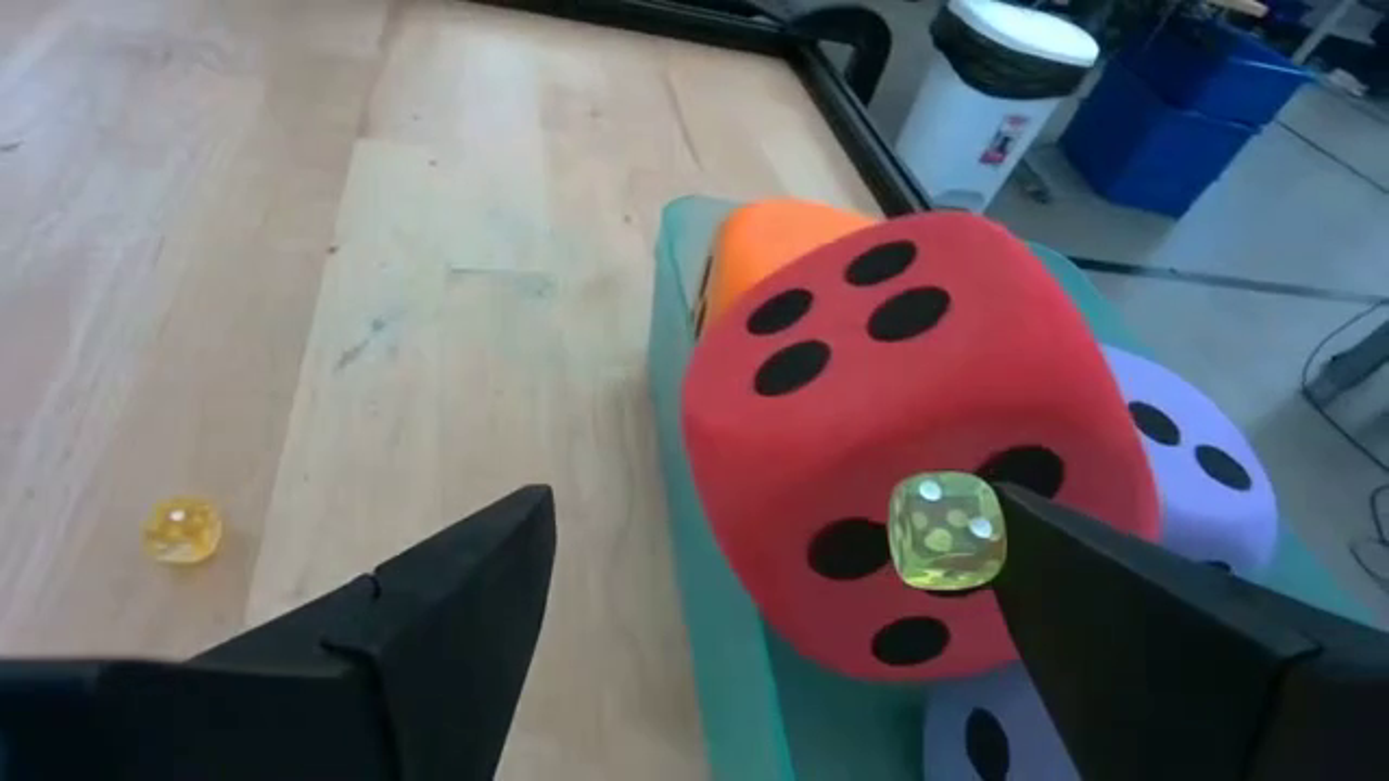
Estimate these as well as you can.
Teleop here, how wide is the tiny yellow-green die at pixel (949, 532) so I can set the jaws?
1.6 centimeters.
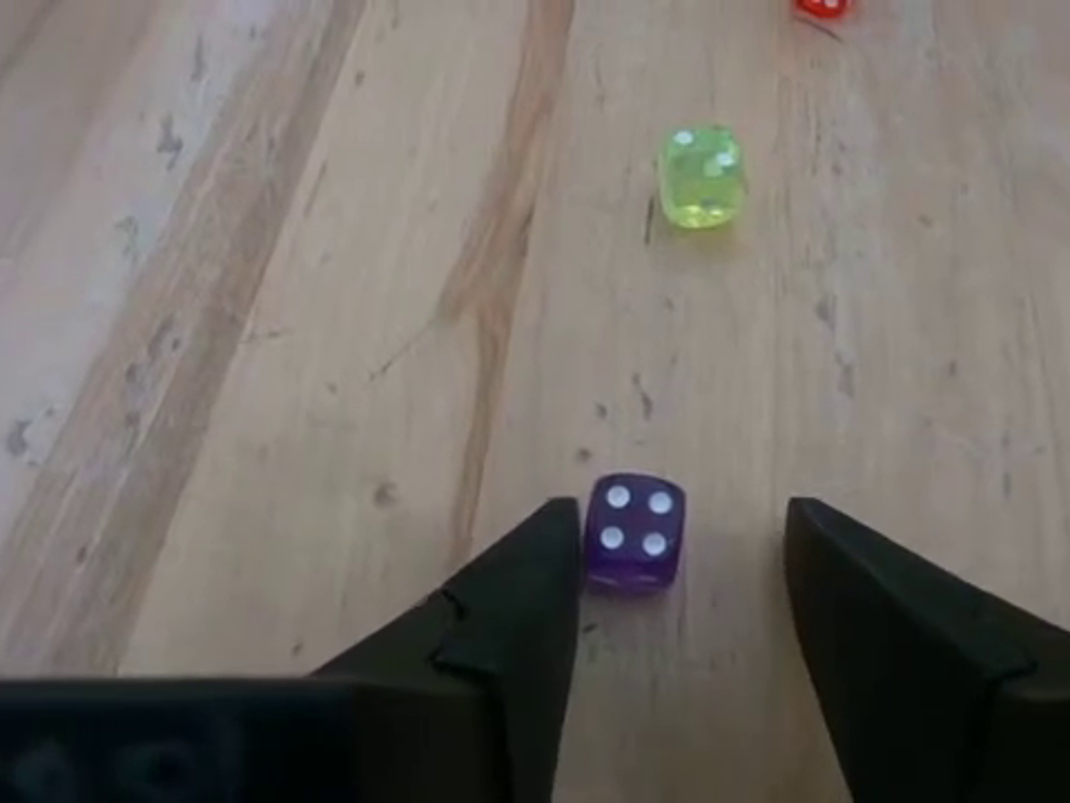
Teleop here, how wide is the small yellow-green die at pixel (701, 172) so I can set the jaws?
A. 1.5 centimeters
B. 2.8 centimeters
A
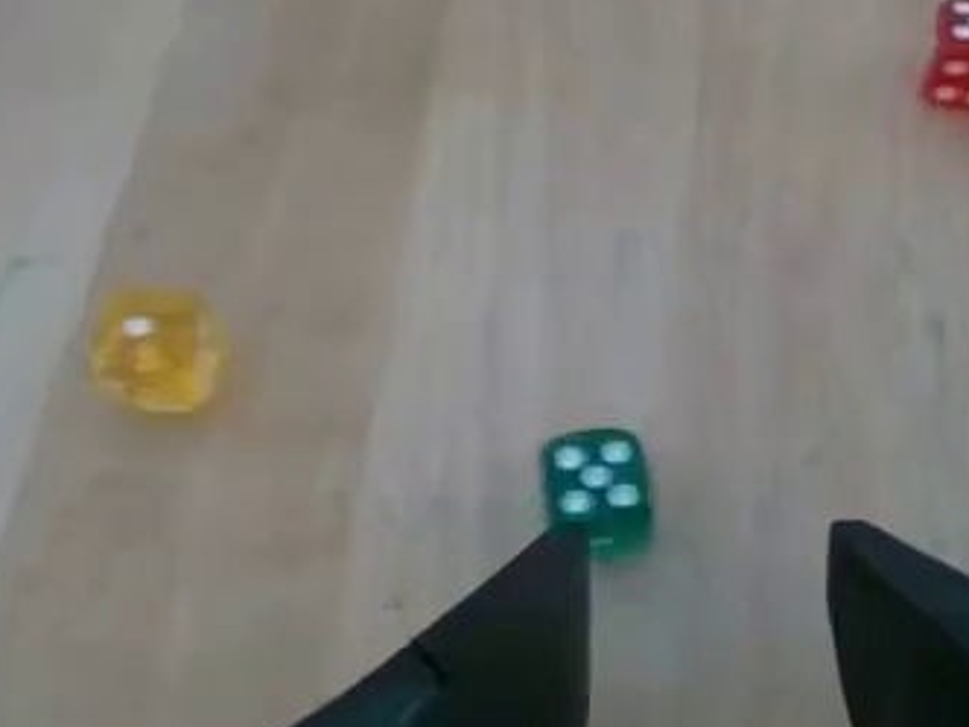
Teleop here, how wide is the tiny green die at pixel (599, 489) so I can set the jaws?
1.4 centimeters.
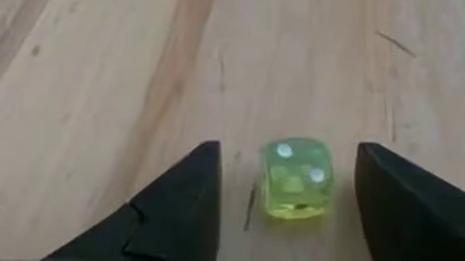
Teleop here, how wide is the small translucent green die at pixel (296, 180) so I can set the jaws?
1.5 centimeters.
